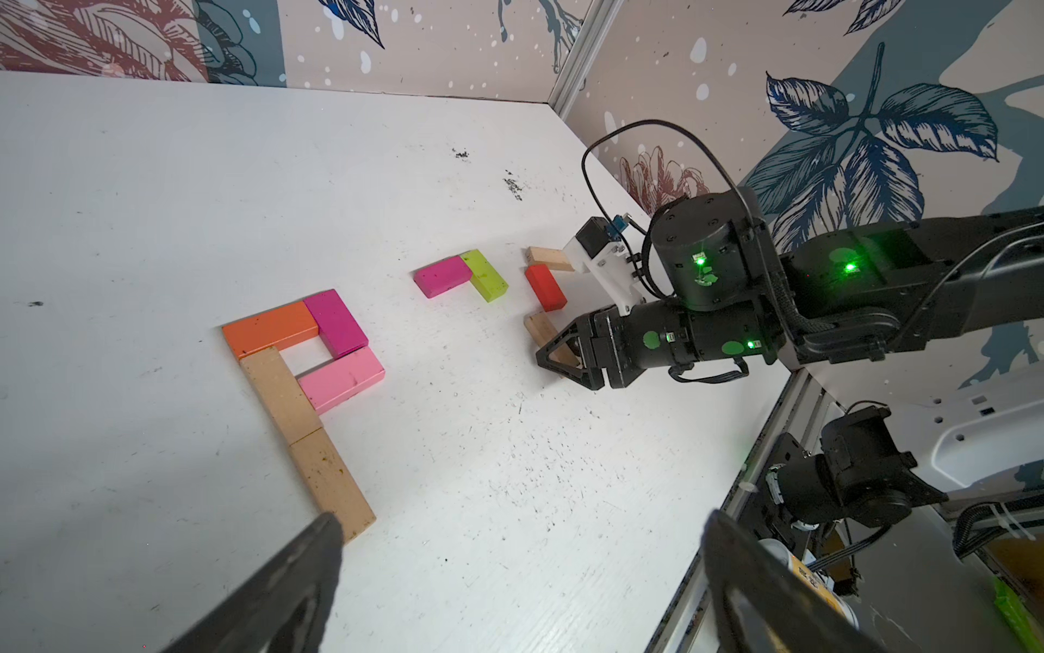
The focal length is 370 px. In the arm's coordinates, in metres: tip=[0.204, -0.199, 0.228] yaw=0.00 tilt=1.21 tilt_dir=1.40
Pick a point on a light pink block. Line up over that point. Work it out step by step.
Light pink block: at (353, 373)
Spot straight below the gripper: (388, 603)
Error right in the image ≈ -0.063 m
Error up in the image ≈ 0.142 m
Image right, in the arm's axes = (cos(yaw), sin(yaw)) = (cos(0.00), sin(0.00)) = (1.000, 0.000)
Image up, in the arm's axes = (-sin(yaw), cos(yaw)) = (0.000, 1.000)
Move = error right × image right + error up × image up = -0.063 × (1.000, 0.000) + 0.142 × (0.000, 1.000) = (-0.063, 0.142) m
Goal = tip + move = (0.204, -0.199) + (-0.063, 0.142) = (0.141, -0.057) m
Length of the move = √((-0.063)² + 0.142²) = 0.155 m
Already lined up (within 0.02 m)? 0.155 ≥ 0.02, so no
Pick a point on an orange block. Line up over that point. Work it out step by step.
Orange block: at (280, 327)
Spot straight below the gripper: (388, 603)
Error right in the image ≈ -0.126 m
Error up in the image ≈ 0.166 m
Image right, in the arm's axes = (cos(yaw), sin(yaw)) = (cos(0.00), sin(0.00)) = (1.000, 0.000)
Image up, in the arm's axes = (-sin(yaw), cos(yaw)) = (0.000, 1.000)
Move = error right × image right + error up × image up = -0.126 × (1.000, 0.000) + 0.166 × (0.000, 1.000) = (-0.126, 0.166) m
Goal = tip + move = (0.204, -0.199) + (-0.126, 0.166) = (0.078, -0.033) m
Length of the move = √((-0.126)² + 0.166²) = 0.208 m
Already lined up (within 0.02 m)? 0.208 ≥ 0.02, so no
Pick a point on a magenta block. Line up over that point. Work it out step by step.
Magenta block: at (451, 273)
Spot straight below the gripper: (388, 603)
Error right in the image ≈ 0.003 m
Error up in the image ≈ 0.279 m
Image right, in the arm's axes = (cos(yaw), sin(yaw)) = (cos(0.00), sin(0.00)) = (1.000, 0.000)
Image up, in the arm's axes = (-sin(yaw), cos(yaw)) = (0.000, 1.000)
Move = error right × image right + error up × image up = 0.003 × (1.000, 0.000) + 0.279 × (0.000, 1.000) = (0.003, 0.279) m
Goal = tip + move = (0.204, -0.199) + (0.003, 0.279) = (0.207, 0.080) m
Length of the move = √(0.003² + 0.279²) = 0.279 m
Already lined up (within 0.02 m)? 0.279 ≥ 0.02, so no
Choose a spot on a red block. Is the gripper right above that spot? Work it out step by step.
Red block: at (545, 287)
Spot straight below the gripper: (388, 603)
Error right in the image ≈ 0.123 m
Error up in the image ≈ 0.308 m
Image right, in the arm's axes = (cos(yaw), sin(yaw)) = (cos(0.00), sin(0.00)) = (1.000, 0.000)
Image up, in the arm's axes = (-sin(yaw), cos(yaw)) = (0.000, 1.000)
Move = error right × image right + error up × image up = 0.123 × (1.000, 0.000) + 0.308 × (0.000, 1.000) = (0.123, 0.308) m
Goal = tip + move = (0.204, -0.199) + (0.123, 0.308) = (0.327, 0.109) m
Length of the move = √(0.123² + 0.308²) = 0.332 m
Lined up (within 0.02 m)? 0.332 ≥ 0.02, so no
